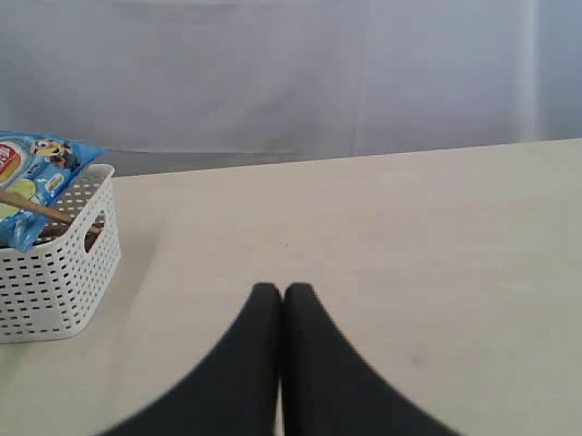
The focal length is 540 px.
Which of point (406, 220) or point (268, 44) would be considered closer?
point (406, 220)

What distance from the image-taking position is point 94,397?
1.235ft

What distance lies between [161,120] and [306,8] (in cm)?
26.8

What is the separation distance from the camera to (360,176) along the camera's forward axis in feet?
2.164

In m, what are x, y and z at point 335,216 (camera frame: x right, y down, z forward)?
(0.047, -0.001, 0.577)

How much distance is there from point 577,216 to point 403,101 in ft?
1.089

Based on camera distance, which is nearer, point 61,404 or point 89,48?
point 61,404

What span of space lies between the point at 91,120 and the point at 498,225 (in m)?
0.575

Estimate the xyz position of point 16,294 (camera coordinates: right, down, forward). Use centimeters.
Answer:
(-20.4, 5.7, 40.2)

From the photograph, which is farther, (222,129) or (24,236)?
(222,129)

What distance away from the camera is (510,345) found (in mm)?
397

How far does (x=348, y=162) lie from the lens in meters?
0.702

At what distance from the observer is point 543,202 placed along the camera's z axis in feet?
1.885

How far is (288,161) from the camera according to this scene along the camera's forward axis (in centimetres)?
84.6

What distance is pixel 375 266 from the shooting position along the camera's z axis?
49.2 centimetres

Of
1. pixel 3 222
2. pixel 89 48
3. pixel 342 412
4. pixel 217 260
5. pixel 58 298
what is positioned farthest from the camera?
pixel 89 48

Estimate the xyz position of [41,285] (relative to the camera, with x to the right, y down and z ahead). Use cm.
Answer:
(-18.5, 5.0, 39.8)

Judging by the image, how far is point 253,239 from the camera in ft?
1.789

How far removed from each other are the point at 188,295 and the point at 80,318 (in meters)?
0.089

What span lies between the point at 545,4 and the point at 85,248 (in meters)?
0.673

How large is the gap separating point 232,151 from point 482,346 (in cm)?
52.8

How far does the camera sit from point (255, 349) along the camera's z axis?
0.087m

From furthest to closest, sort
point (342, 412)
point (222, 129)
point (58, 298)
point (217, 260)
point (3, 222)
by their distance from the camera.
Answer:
point (222, 129)
point (217, 260)
point (58, 298)
point (3, 222)
point (342, 412)
